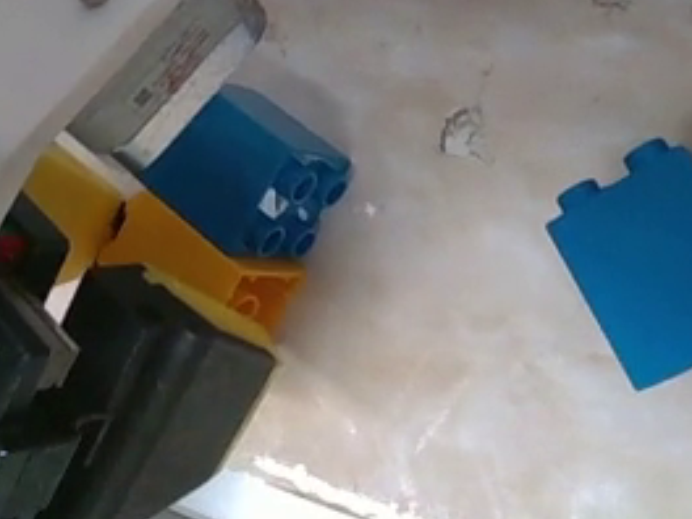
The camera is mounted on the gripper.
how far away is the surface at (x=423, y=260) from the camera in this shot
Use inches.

10.3

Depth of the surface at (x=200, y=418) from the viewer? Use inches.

8.5

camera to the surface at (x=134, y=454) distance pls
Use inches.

8.1

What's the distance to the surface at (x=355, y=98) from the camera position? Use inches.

10.7

